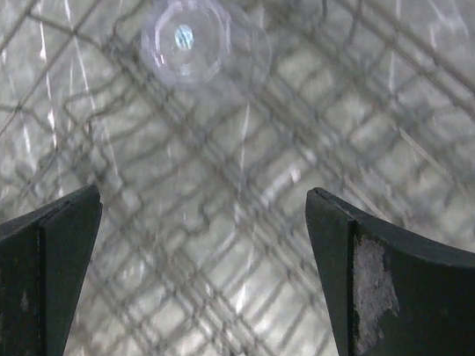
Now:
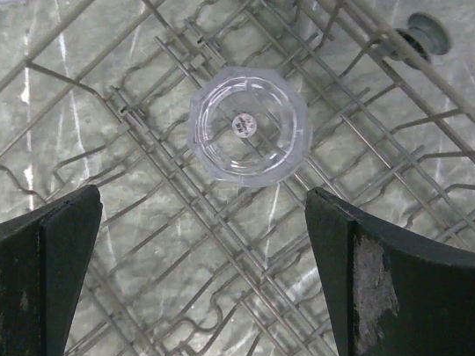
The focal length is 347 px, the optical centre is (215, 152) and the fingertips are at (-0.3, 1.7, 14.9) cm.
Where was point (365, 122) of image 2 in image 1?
[321, 41]
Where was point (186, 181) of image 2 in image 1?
[172, 111]
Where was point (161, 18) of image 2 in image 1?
out of view
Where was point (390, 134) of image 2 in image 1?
[343, 48]
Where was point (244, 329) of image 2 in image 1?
[228, 231]
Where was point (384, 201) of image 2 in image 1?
[342, 109]
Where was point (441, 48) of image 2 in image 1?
out of view
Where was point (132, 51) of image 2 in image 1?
[121, 4]
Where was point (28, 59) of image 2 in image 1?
[26, 12]
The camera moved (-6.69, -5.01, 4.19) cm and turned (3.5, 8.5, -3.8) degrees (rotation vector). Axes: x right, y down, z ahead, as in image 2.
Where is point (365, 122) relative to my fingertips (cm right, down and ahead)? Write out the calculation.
In image 1: (321, 41)
Lens distortion: small
Without the rotation = (321, 41) rotated by (-3.5, -8.5, 3.8) degrees = (272, 72)
Parallax in x = 272 - 365 = -93 px
Pixels from centre = 272 - 215 = 57 px
Depth = (focal length * move right - pixels from centre * move ahead) / parallax = (347 * (-6.69) - 57 * 4.19) / (-93) = (-2321.43 - 238.83) / (-93) = -2560.26 / (-93) = 27.5 cm
Right of the camera = (x - centre x) * depth / focal length = (365 - 215) * 27.5 / 347 = 11.9 cm
Down from the camera = (y - centre y) * depth / focal length = (122 - 152) * 27.5 / 347 = -2.4 cm
From the fingertips = (right, down, depth) - fingertips = (11.9, -2.4, 27.5) - (-0.3, 1.7, 14.9) = (12.2, -4.1, 12.6) cm
Would the fingertips close on that exact spot? no
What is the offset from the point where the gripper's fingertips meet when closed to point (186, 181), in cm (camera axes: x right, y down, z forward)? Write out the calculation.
In image 1: (172, 111)
Lens distortion: small
Without the rotation = (172, 111) rotated by (-3.5, -8.5, 3.8) degrees = (121, 127)
Parallax in x = 121 - 186 = -65 px
Pixels from centre = 121 - 215 = -94 px
Depth = (focal length * move right - pixels from centre * move ahead) / parallax = (347 * (-6.69) - (-94) * 4.19) / (-65) = (-2321.43 - (-393.86)) / (-65) = -1927.57 / (-65) = 29.7 cm
Right of the camera = (x - centre x) * depth / focal length = (186 - 215) * 29.7 / 347 = -2.5 cm
Down from the camera = (y - centre y) * depth / focal length = (181 - 152) * 29.7 / 347 = 2.5 cm
From the fingertips = (right, down, depth) - fingertips = (-2.5, 2.5, 29.7) - (-0.3, 1.7, 14.9) = (-2.2, 0.8, 14.8) cm
Would the fingertips close on that exact spot? no
